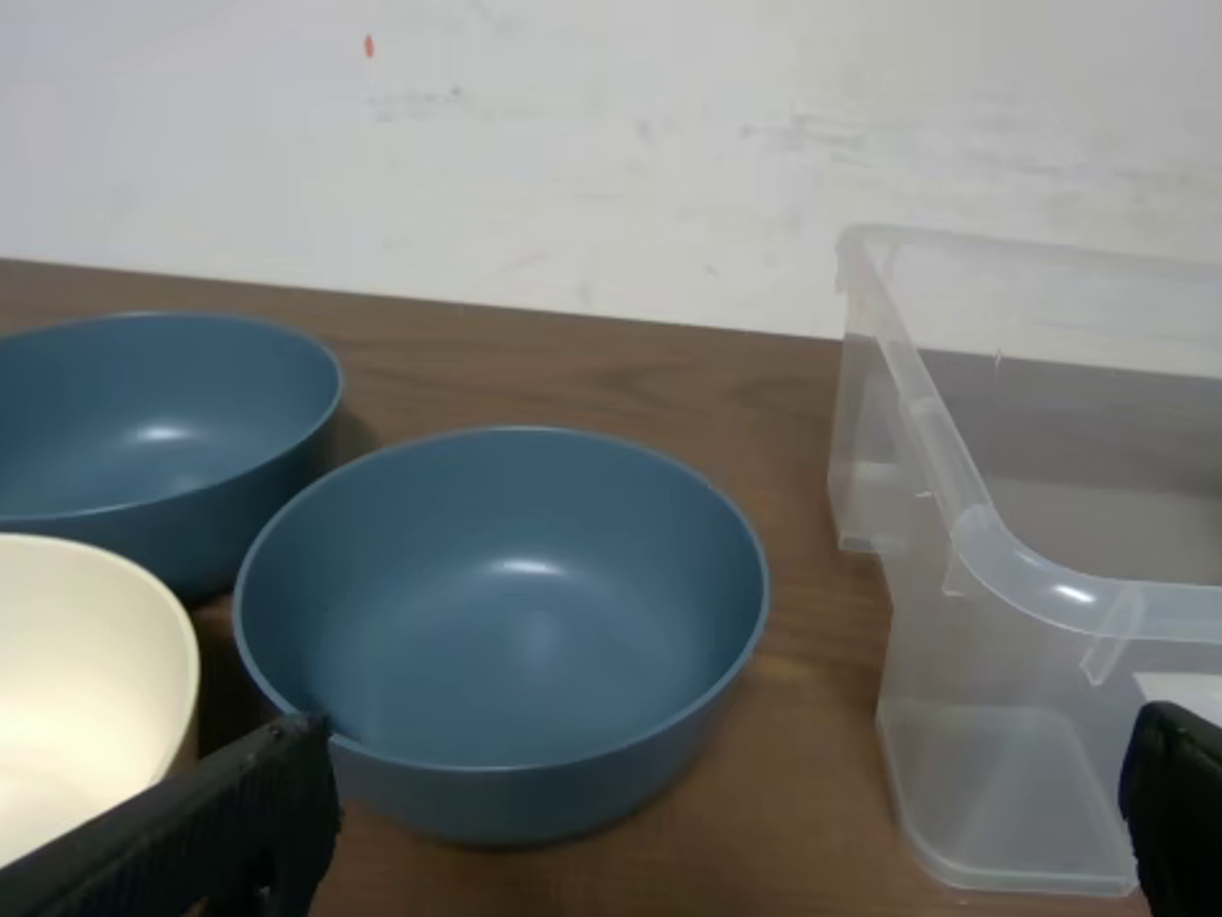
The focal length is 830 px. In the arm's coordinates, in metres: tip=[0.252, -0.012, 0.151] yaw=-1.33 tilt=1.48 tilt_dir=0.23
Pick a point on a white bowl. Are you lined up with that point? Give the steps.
White bowl: at (42, 632)
Spot straight below the gripper: below the image
Error right in the image ≈ -0.194 m
Error up in the image ≈ 0.124 m
Image right, in the arm's axes = (cos(yaw), sin(yaw)) = (cos(-1.33), sin(-1.33)) = (0.238, -0.971)
Image up, in the arm's axes = (-sin(yaw), cos(yaw)) = (0.971, 0.238)
Move = error right * image right + error up * image up = -0.194 * (0.238, -0.971) + 0.124 * (0.971, 0.238) = (0.074, 0.218) m
New position = tip + move = (0.252, -0.012) + (0.074, 0.218) = (0.326, 0.206) m
Distance to move = sqrt(0.074^2 + 0.218^2) = 0.230 m
Lined up (within 0.02 m)? 0.230 >= 0.02, so no
